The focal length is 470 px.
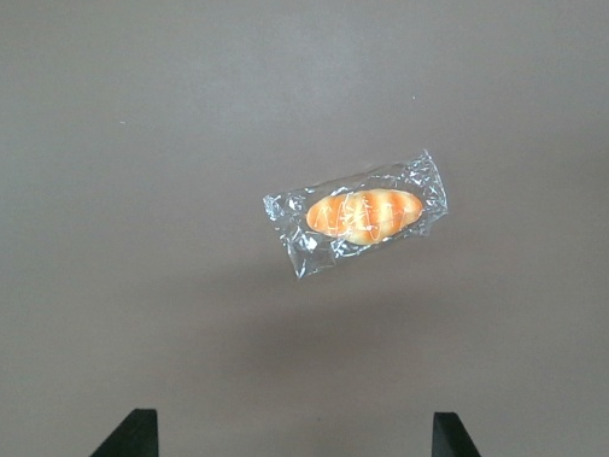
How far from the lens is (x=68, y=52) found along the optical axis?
0.54 meters

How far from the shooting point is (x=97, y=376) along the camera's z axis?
60.6 centimetres

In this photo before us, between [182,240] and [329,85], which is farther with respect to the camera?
[182,240]

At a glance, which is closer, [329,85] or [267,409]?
[329,85]

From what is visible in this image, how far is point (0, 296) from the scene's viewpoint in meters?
0.59

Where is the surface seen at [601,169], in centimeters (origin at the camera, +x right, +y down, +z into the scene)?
(35.6, -7.1, 54.5)

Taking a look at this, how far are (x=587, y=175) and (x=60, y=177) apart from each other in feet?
2.06

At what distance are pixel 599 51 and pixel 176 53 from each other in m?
0.48

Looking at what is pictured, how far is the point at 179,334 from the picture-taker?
594 millimetres

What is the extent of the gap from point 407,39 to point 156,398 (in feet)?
1.77

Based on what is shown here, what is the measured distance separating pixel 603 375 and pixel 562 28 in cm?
43.7

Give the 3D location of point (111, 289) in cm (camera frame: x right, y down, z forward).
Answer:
(-23.8, 7.7, 58.6)

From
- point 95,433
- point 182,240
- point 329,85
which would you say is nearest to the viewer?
point 329,85

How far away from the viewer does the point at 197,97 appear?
0.55 m

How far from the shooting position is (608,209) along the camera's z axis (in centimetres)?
55.2

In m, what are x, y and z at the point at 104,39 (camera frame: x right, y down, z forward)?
(-0.222, -0.210, 0.536)

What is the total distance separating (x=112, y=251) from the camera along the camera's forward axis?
0.58m

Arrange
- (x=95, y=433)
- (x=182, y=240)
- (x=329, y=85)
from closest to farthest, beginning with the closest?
(x=329, y=85)
(x=182, y=240)
(x=95, y=433)

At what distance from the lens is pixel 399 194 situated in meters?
0.54

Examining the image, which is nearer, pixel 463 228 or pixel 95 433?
pixel 463 228

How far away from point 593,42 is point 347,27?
11.07 inches

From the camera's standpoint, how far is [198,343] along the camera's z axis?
59.5 centimetres

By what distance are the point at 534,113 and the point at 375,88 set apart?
189mm
